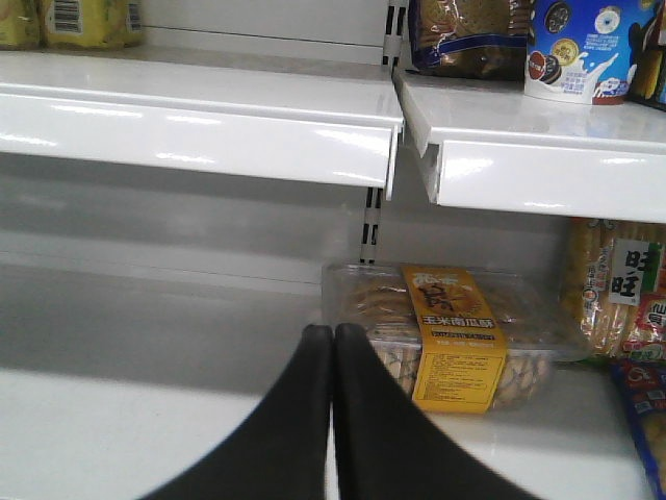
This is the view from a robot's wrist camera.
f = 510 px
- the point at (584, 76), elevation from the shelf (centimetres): 31.6
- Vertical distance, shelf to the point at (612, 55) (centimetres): 33.0
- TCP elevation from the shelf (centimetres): 26.7
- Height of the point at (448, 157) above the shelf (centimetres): 28.9
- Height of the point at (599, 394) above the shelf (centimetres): 0.0
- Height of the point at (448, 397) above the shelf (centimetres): 3.0
